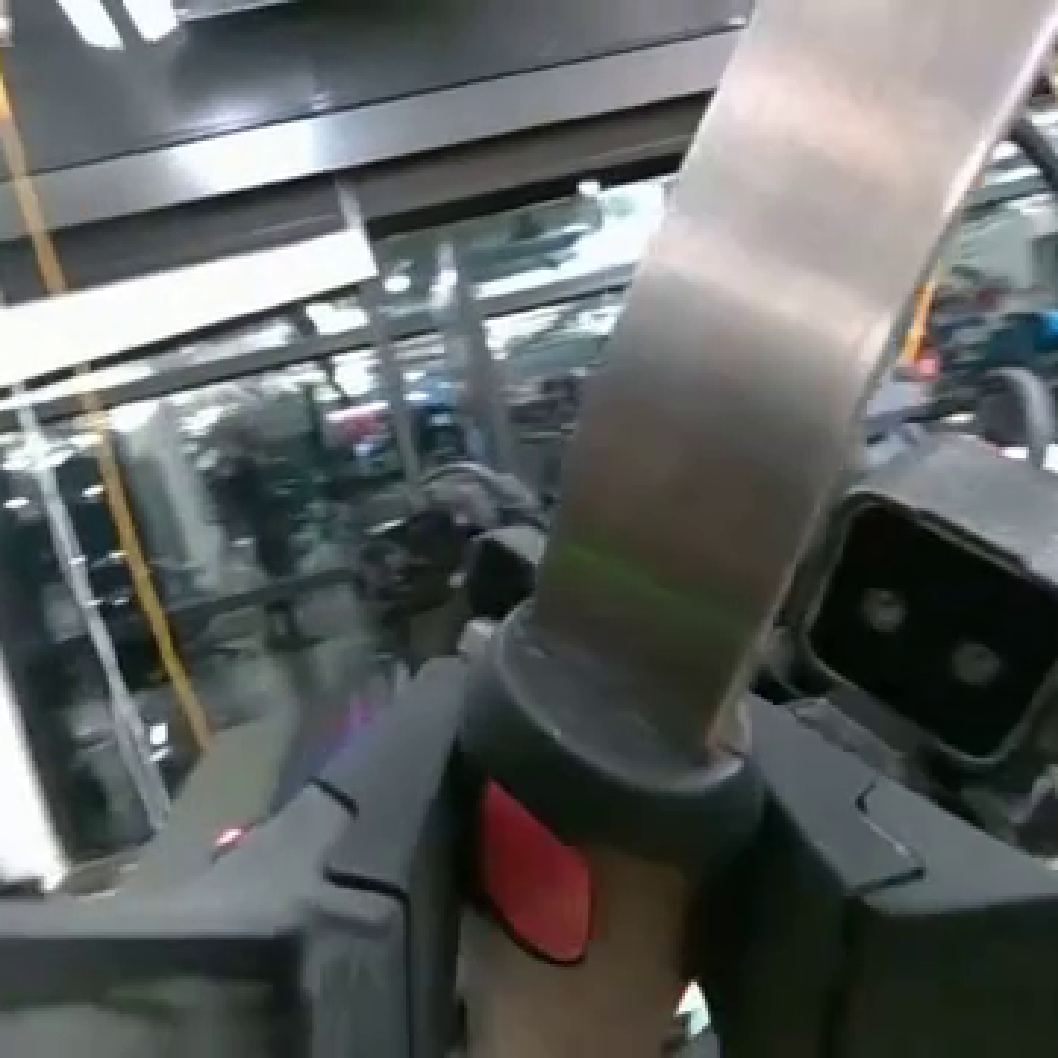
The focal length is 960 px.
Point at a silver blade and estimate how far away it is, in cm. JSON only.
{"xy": [874, 86], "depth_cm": 6.2}
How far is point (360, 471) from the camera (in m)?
3.676
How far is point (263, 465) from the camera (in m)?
3.661
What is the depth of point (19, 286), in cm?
346.6
